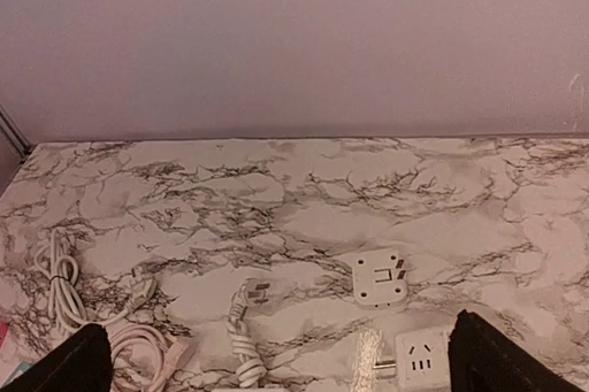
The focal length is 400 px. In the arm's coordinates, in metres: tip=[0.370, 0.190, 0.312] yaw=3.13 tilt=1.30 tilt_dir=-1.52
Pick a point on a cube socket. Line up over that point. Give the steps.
Cube socket: at (421, 358)
Going straight down, the gripper lands: below the image
Error right in the image ≈ 0.070 m
Error up in the image ≈ 0.060 m
Image right, in the arm's axes = (cos(yaw), sin(yaw)) = (cos(3.13), sin(3.13)) = (-1.000, 0.012)
Image up, in the arm's axes = (-sin(yaw), cos(yaw)) = (-0.012, -1.000)
Move = error right × image right + error up × image up = 0.070 × (-1.000, 0.012) + 0.060 × (-0.012, -1.000) = (-0.071, -0.059) m
Target = tip + move = (0.370, 0.190) + (-0.071, -0.059) = (0.299, 0.131) m
Distance to move = √((-0.071)² + (-0.059)²) = 0.092 m
Lined up to begin with (within 0.02 m)? 0.092 ≥ 0.02, so no
